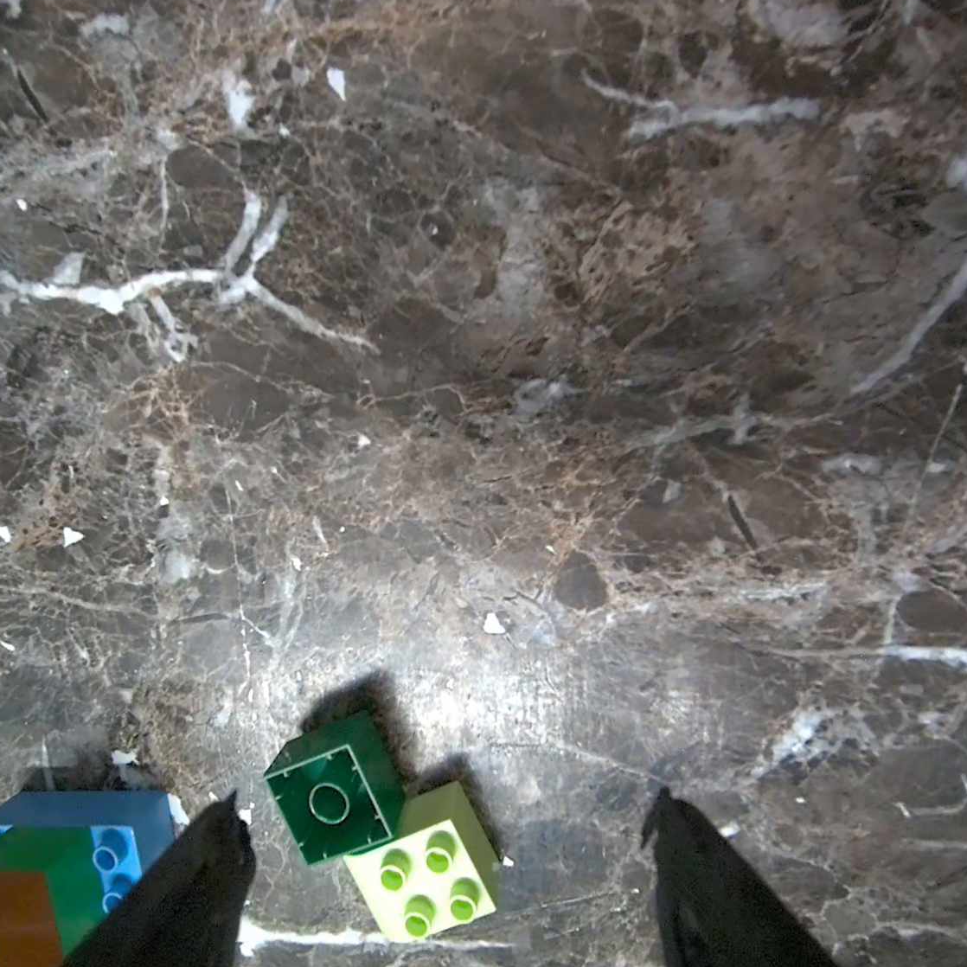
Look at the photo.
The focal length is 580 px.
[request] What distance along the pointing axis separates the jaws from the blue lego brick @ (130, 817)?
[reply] About 7 cm.
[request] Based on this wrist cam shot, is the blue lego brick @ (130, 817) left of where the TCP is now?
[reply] yes
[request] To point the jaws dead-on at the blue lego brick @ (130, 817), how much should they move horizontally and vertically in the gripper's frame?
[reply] Left by 11 cm and down by 10 cm.
